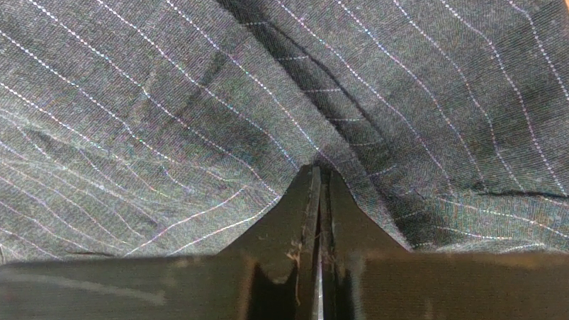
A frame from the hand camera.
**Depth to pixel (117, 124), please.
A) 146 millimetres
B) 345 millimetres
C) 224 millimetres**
A

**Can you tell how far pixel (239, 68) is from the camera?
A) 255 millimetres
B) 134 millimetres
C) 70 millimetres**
B

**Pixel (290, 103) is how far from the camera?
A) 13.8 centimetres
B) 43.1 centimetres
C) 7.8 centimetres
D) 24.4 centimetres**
A

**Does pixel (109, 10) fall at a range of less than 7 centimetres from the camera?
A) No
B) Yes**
A

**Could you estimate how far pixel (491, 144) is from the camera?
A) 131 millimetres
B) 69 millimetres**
A

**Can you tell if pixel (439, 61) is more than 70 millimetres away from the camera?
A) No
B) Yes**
B

